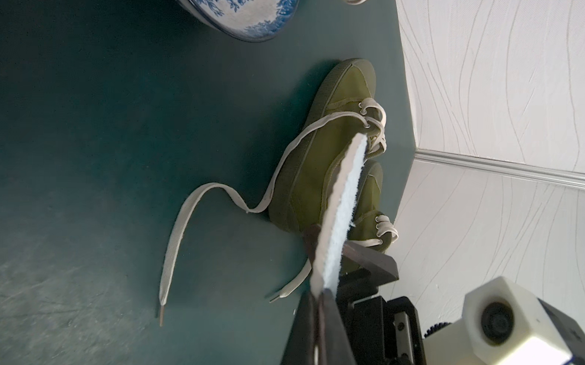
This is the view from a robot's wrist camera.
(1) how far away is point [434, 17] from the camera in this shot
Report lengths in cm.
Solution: 47.9 centimeters
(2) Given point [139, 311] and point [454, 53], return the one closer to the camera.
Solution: Point [139, 311]
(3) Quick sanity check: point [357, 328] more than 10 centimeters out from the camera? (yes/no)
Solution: Yes
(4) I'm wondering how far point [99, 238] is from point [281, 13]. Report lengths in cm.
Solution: 18.9 centimeters
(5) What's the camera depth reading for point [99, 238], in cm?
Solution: 17.2 centimeters
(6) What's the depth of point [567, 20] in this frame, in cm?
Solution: 38.7 centimeters
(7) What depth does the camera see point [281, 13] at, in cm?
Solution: 18.1 centimeters
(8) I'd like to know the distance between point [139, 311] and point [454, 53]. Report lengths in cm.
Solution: 68.3 centimeters
